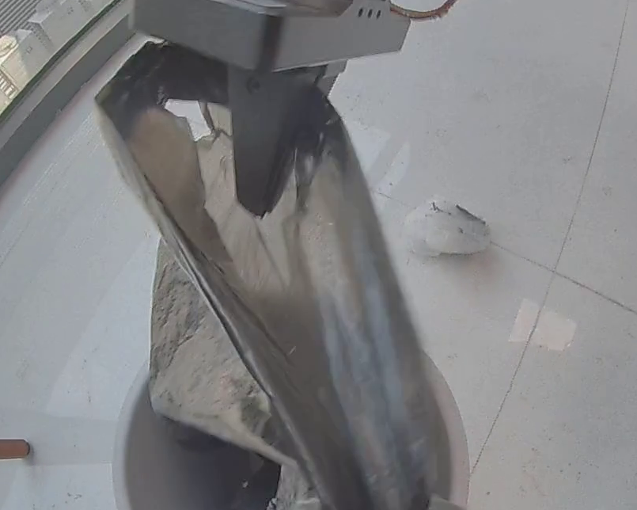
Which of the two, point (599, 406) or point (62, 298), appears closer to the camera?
point (599, 406)

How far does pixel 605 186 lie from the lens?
53.6 cm

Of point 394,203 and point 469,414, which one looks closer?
point 469,414

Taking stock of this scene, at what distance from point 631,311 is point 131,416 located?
582 millimetres

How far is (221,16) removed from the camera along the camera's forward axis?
98mm

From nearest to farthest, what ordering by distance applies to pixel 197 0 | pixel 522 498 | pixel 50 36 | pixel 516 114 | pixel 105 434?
pixel 197 0 → pixel 522 498 → pixel 105 434 → pixel 516 114 → pixel 50 36

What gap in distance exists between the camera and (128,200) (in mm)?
643

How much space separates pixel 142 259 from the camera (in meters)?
0.59

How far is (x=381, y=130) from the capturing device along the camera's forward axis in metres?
0.63

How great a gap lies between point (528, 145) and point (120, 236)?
64.2cm

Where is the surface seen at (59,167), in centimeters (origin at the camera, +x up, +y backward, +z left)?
(16.7, -70.0, 47.8)

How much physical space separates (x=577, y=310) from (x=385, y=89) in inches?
17.99

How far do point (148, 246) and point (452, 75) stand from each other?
565 millimetres

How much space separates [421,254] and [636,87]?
1.841 ft

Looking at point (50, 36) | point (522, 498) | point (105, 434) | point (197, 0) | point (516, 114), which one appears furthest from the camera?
point (50, 36)

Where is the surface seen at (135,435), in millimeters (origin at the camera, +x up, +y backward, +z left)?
(-118, -252, 126)

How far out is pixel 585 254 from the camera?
0.50 metres

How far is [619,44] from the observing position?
0.66m

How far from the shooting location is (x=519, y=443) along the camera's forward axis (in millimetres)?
413

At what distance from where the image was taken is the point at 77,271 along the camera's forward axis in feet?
1.97

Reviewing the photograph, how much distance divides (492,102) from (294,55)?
0.63 m

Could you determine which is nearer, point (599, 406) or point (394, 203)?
point (599, 406)

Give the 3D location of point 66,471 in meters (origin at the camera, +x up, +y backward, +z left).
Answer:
(-0.283, -0.472, 0.352)
